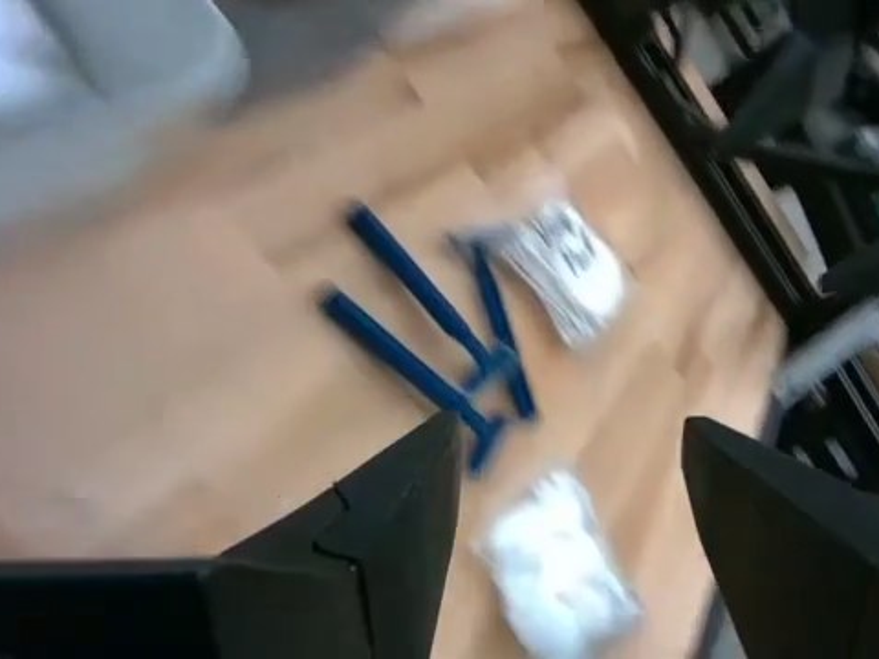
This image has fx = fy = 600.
Q: What vertical jog, in the tool frame, puts the fingertips in line with the white plastic-wrapped packet at [570, 601]?
A: Down: 6.3 inches.
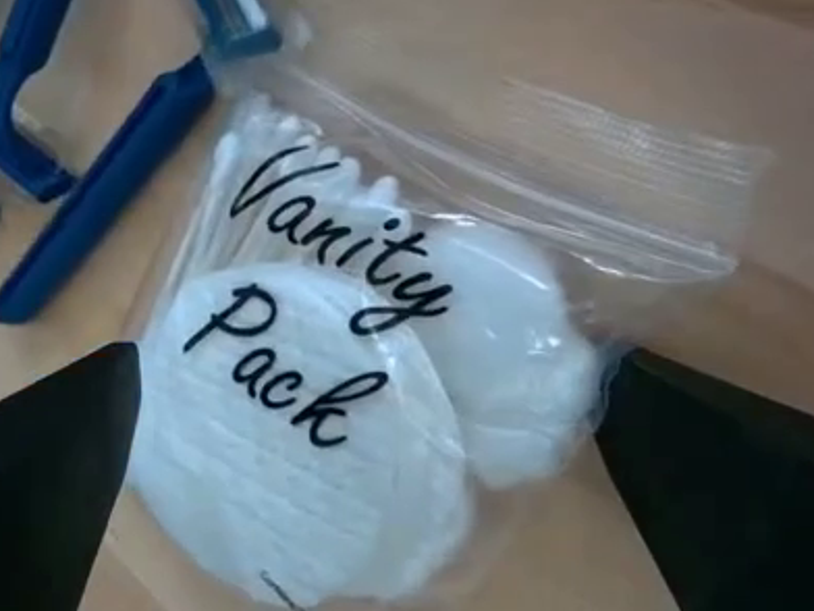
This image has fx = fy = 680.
Q: What vertical jog, in the tool frame, puts the fingertips in line with the blue razor at [241, 34]?
A: Up: 2.0 inches.
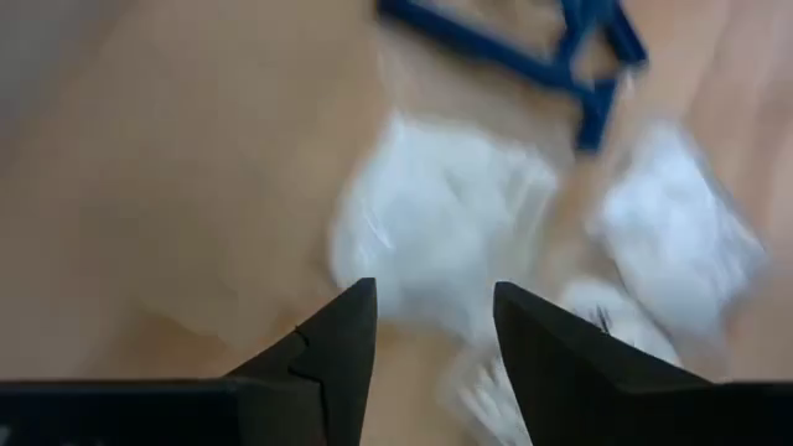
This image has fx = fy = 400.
Q: What vertical jog, in the tool frame, puts the fingertips in line with the white plastic-wrapped packet at [444, 205]?
A: Up: 0.4 inches.
